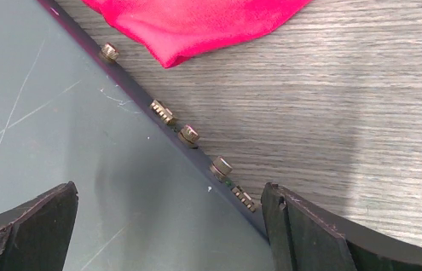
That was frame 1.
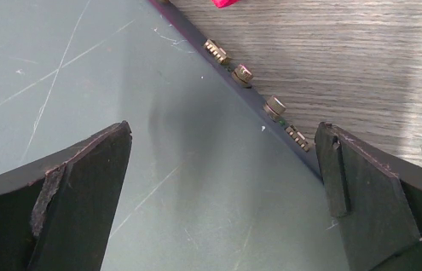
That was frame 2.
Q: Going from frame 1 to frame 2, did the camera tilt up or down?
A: down
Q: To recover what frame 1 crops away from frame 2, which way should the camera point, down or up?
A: down
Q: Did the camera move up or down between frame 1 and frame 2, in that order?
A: down
